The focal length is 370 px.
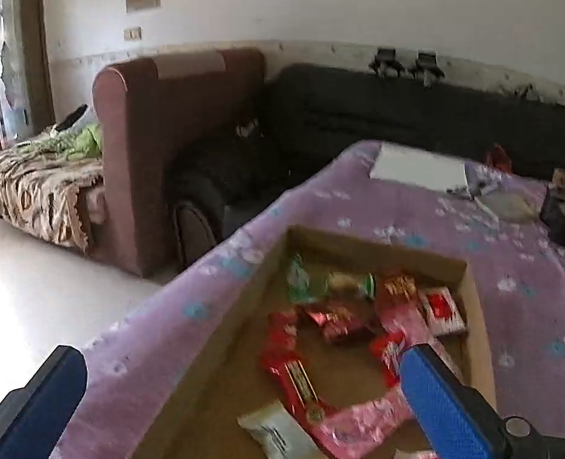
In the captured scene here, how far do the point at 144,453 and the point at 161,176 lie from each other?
131.5cm

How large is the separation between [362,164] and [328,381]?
488 millimetres

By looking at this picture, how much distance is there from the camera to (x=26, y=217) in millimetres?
1646

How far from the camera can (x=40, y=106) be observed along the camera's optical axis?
8.108ft

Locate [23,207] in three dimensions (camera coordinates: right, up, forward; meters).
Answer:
(-1.353, 0.126, 1.630)

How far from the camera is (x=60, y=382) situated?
0.262 feet

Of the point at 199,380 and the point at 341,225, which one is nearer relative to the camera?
the point at 199,380

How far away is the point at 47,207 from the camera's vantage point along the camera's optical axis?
1.522 m

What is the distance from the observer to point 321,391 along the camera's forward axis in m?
0.245

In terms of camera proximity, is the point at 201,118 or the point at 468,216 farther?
the point at 201,118

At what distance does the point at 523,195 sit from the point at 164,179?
122.1cm

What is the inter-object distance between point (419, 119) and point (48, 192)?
1.684m

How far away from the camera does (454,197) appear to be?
58.1 cm

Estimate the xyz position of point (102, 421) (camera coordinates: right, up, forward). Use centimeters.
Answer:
(-11.5, -12.5, 20.0)

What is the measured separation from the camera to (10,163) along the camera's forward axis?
173.7 cm

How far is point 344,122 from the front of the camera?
5.157 feet

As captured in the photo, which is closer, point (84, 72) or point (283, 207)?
point (283, 207)

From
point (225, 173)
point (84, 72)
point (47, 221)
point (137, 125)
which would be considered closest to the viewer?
point (137, 125)

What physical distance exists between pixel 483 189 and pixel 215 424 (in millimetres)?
594

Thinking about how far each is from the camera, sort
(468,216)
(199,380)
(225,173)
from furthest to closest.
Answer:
(225,173)
(468,216)
(199,380)

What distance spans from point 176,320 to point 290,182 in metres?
1.268

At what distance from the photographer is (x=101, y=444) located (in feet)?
0.607

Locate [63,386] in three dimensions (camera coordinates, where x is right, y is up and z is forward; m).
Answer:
(-0.058, -0.042, 0.081)
